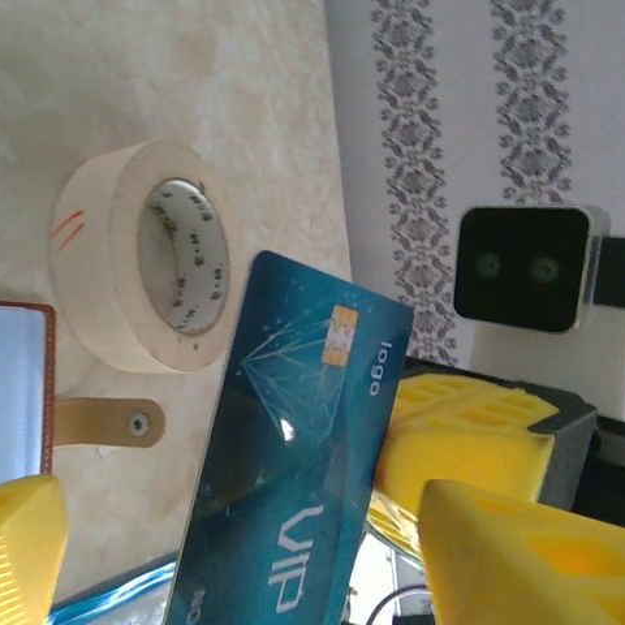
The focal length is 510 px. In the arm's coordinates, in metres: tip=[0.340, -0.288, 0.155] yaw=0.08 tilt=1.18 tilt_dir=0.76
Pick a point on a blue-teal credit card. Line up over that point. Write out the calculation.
Blue-teal credit card: at (301, 430)
Going straight down, the gripper lands at: (241, 503)
Gap right in the image ≈ 0.002 m
Gap up in the image ≈ 0.014 m
Image right, in the arm's axes = (cos(yaw), sin(yaw)) = (cos(0.08), sin(0.08)) = (0.997, 0.080)
Image up, in the arm's axes = (-sin(yaw), cos(yaw)) = (-0.080, 0.997)
Move = gap right × image right + gap up × image up = 0.002 × (0.997, 0.080) + 0.014 × (-0.080, 0.997) = (0.001, 0.014) m
Target = tip + move = (0.340, -0.288) + (0.001, 0.014) = (0.341, -0.274) m
Length of the move = √(0.001² + 0.014²) = 0.014 m
Lined up before the move (within 0.02 m)? 0.014 < 0.02, so yes
